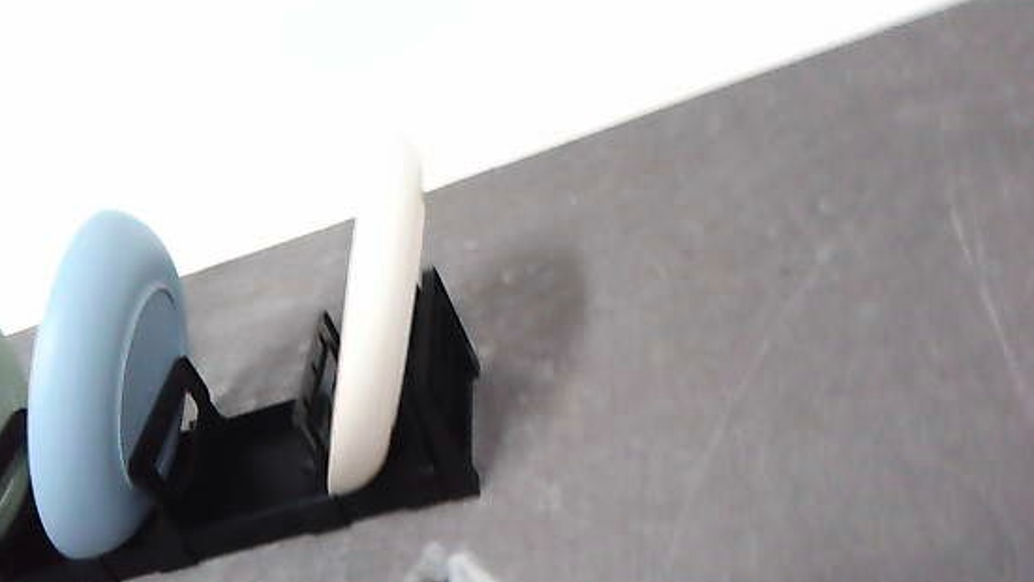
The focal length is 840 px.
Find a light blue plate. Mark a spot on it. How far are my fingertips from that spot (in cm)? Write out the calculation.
Where the fingertips would meet: at (447, 575), depth ≈ 13.4 cm
Light blue plate: at (115, 331), depth ≈ 42.2 cm
Ahead = object depth - fingertip depth = 42.2 - 13.4 = 28.8 cm
Right of the fingertips ≈ -16.5 cm
Down from the fingertips ≈ -6.6 cm
Total distance = √(ahead² + right² + down²) = √(28.8² + (-16.5)² + (-6.6)²) = 33.8 cm
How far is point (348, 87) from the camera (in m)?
0.726
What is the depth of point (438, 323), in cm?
46.5
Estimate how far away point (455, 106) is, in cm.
73.0
